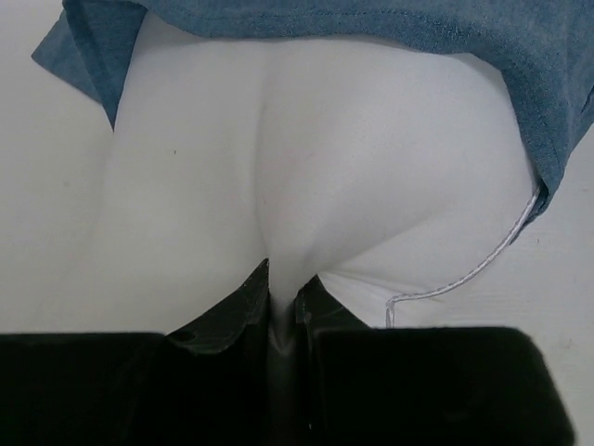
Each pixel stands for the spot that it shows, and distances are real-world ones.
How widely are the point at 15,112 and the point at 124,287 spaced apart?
0.827 ft

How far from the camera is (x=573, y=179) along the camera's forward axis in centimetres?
34.1

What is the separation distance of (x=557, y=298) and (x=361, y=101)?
12.34 inches

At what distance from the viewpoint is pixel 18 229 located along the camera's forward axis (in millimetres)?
382

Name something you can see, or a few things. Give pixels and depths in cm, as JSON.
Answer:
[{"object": "pillowcase", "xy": [390, 23], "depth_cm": 13.1}, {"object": "pillow", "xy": [325, 167], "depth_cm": 12.7}]

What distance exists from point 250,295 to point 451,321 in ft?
0.932

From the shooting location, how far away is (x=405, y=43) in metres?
0.133

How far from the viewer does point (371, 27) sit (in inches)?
5.23

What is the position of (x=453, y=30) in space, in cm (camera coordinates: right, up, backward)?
(5.5, 7.0, -12.7)

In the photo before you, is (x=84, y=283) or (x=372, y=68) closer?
(x=372, y=68)

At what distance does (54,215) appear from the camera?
1.249 feet

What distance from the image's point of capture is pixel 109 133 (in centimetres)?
38.5

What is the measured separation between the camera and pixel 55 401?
1.19 inches

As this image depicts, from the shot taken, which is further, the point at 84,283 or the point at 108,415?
the point at 84,283

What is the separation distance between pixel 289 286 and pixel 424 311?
0.238 meters

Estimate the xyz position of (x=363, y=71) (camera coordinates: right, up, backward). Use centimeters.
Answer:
(2.4, 5.8, -13.4)

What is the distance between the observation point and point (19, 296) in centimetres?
37.4

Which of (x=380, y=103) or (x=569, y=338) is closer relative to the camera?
(x=380, y=103)
